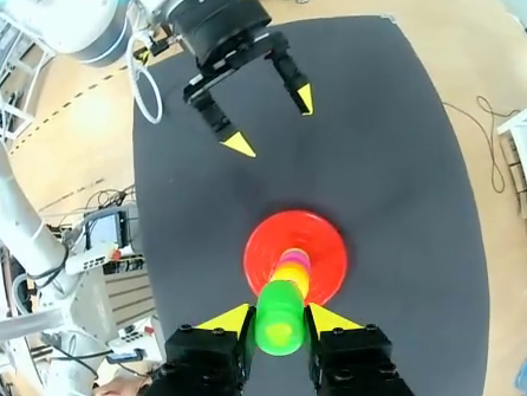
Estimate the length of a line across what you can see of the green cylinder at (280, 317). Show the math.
Physical span: about 2.4 cm
Endpoints: (255, 317), (303, 317)
Span in the image = 303 - 255 = 48 px
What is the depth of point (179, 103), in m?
0.453
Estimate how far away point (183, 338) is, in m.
0.088
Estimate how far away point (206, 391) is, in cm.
6.5
